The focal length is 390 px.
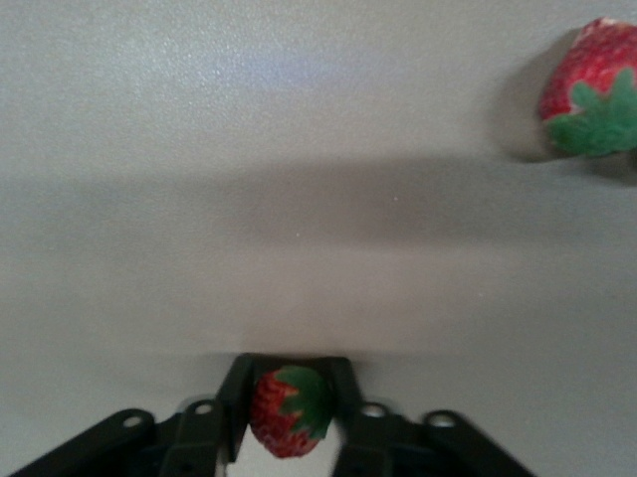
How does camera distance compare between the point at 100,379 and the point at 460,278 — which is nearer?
the point at 460,278

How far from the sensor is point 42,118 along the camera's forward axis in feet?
0.437

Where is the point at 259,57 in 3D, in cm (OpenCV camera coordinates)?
(-2.0, -5.9, 12.2)

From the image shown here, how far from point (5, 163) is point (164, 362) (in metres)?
0.095

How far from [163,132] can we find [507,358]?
0.150m

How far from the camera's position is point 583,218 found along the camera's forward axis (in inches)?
5.05

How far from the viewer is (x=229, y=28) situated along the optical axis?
121mm

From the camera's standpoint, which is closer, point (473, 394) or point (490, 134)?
point (490, 134)

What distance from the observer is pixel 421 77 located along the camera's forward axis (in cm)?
12.0

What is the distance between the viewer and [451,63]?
11.8cm

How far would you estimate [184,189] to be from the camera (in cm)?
13.7

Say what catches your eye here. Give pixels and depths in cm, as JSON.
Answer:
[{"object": "strawberry", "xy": [291, 409], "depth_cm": 13.3}]

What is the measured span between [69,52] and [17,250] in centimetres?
7.9

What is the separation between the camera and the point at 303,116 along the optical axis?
12.7 centimetres

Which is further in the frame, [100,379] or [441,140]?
[100,379]

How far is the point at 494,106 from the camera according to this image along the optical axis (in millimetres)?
121

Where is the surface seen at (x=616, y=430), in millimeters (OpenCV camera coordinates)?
(116, 75, 150)

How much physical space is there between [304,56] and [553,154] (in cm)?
8.6
